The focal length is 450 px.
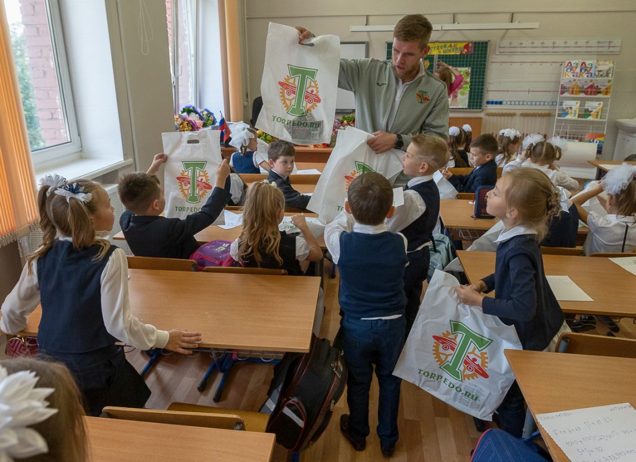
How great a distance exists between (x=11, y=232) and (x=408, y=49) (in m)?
2.18

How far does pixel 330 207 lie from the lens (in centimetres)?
223

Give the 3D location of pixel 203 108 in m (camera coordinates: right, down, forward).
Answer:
(-1.58, -1.68, 6.15)

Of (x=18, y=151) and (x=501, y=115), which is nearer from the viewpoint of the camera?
(x=18, y=151)

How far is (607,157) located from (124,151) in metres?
7.14

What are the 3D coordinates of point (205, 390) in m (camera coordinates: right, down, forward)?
(-0.57, 0.82, 2.29)

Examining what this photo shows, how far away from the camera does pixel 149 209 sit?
7.04ft

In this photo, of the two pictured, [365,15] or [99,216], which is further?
[365,15]

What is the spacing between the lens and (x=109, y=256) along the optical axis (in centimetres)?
141

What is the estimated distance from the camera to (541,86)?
6852mm

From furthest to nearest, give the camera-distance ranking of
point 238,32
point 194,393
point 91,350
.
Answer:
point 238,32 > point 194,393 > point 91,350

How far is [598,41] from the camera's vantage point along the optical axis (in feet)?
21.5

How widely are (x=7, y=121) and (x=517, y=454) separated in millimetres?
2659

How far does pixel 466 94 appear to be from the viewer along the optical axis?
23.0ft

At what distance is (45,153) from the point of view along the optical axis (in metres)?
3.13

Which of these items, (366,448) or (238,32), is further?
(238,32)

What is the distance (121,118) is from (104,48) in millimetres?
508

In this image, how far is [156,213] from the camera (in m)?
2.23

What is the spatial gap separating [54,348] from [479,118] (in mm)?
6906

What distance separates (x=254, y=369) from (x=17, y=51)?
255cm

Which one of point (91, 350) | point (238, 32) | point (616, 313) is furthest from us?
point (238, 32)

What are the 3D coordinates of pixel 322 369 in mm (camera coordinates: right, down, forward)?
(15, 517, 1664)

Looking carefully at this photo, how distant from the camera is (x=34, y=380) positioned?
1.98ft
